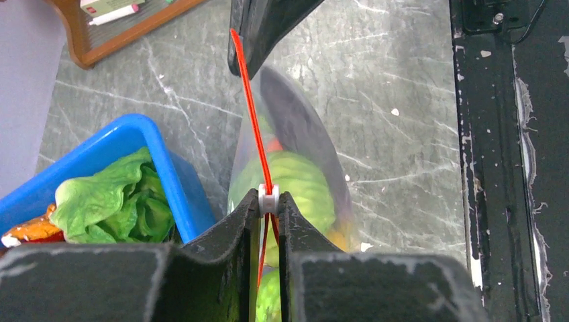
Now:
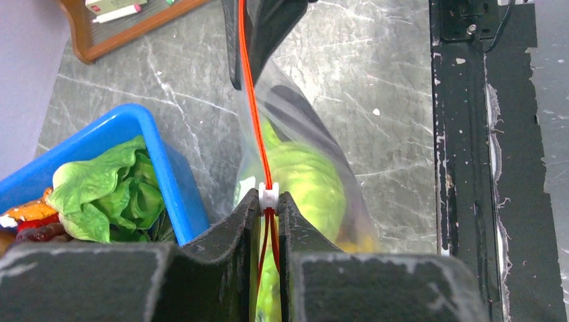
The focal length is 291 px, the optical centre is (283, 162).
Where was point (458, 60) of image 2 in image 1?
[483, 53]
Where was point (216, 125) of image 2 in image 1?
[223, 130]
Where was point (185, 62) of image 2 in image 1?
[188, 63]
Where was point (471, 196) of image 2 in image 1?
[502, 201]
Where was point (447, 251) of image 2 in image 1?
[478, 260]
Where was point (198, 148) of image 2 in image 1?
[206, 155]
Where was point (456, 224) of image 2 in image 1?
[487, 231]
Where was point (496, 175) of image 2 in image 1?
[530, 178]
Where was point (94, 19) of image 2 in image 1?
[91, 22]
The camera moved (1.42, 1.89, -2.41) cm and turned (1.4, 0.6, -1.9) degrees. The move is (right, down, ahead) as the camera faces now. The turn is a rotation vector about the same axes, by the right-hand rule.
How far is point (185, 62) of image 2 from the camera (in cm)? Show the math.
Same point in image 1: (188, 63)
Lens distortion: small
Without the rotation = (188, 63) rotated by (-1.4, -0.6, 1.9) degrees = (189, 67)
Shift in y = 67 - 62 = 5 px, too small to triangulate
Estimated depth ≈ 51.3 cm
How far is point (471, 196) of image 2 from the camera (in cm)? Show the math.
Same point in image 1: (502, 201)
Lens distortion: small
Without the rotation = (502, 201) rotated by (-1.4, -0.6, 1.9) degrees = (497, 215)
Shift in x = 497 - 471 = 26 px
Pixels from centre = 497 - 283 = 214 px
Depth = (focal length × move right - pixels from centre × move ahead) / shift = (291 × 1.42 - 214 × (-2.41)) / 26 = (413.22 - (-515.74)) / 26 = 928.96 / 26 = 35.7 cm
